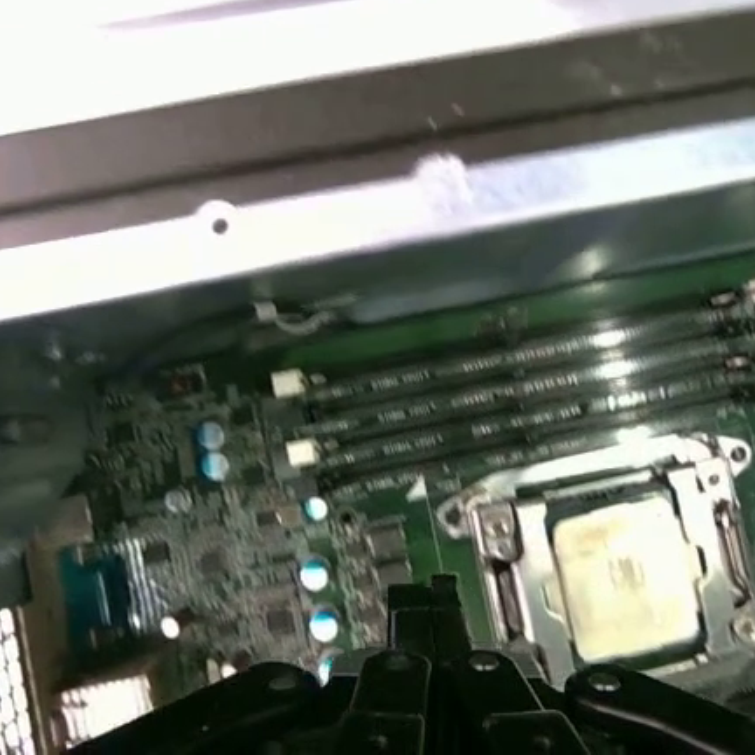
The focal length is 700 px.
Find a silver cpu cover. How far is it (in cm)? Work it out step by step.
Position in the image: (610, 549)
Edges: (488, 606), (745, 546)
Size in the image = √((745 − 488)² + (606 − 546)²) = 264 px
True size ≈ 8.2 cm
Depth = focal length × true size / size in the image = 700 × 8.2 / 264 = 21.7 cm
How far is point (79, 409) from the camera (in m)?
0.166
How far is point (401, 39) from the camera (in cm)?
25.1
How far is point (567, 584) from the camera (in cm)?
20.8
